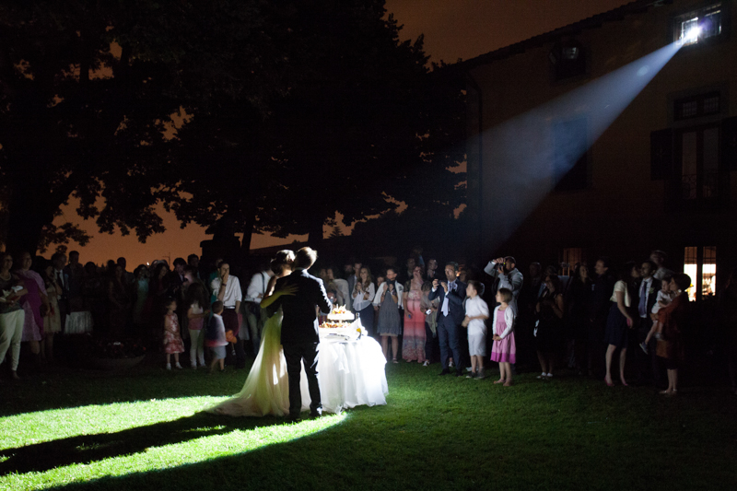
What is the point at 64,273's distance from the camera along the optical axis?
37.8ft

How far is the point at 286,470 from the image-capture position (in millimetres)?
4918

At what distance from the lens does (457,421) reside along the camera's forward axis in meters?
6.71

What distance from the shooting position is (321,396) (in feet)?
23.6

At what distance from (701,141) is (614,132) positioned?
7.07 ft

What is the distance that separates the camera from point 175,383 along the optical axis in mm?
9117

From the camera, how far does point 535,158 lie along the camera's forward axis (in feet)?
57.9

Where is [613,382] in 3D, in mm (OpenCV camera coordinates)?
(3841, 2155, 9047)

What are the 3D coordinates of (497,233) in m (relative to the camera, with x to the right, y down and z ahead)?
(4.16, -0.38, 18.52)

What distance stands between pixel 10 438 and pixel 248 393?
2.50m

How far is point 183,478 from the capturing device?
15.4 feet

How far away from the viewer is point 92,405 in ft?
24.6

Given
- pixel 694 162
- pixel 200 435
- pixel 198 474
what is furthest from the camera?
pixel 694 162

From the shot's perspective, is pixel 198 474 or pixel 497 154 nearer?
pixel 198 474

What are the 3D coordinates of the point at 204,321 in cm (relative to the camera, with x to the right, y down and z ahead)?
(-314, 146, 1101)

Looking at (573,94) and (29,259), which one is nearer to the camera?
(29,259)

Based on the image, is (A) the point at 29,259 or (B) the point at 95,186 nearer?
(A) the point at 29,259

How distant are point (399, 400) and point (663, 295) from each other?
4129 mm

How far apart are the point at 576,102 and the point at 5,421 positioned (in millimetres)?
15622

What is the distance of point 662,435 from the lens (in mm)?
6148

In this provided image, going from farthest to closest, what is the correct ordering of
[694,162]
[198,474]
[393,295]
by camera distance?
1. [694,162]
2. [393,295]
3. [198,474]

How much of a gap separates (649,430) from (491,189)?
42.9ft

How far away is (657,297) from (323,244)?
21.5 metres
